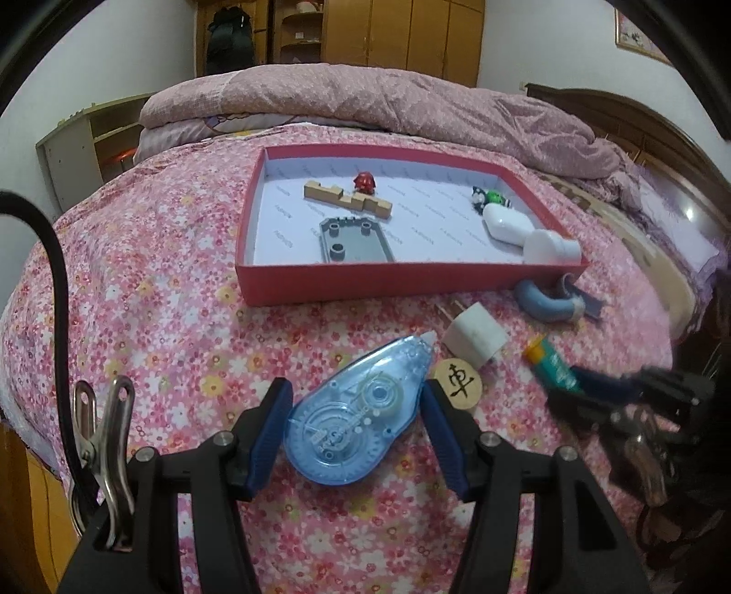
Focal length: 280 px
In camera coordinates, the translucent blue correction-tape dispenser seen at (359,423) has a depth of 4.0 inches.
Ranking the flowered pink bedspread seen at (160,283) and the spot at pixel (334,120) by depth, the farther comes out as the spot at pixel (334,120).
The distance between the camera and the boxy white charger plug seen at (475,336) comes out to 5.3 inches.
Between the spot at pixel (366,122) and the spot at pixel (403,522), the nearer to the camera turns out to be the spot at pixel (403,522).
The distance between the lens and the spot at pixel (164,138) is 21.4 inches.
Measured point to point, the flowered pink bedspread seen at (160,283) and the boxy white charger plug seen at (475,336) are 8.0 inches apart.
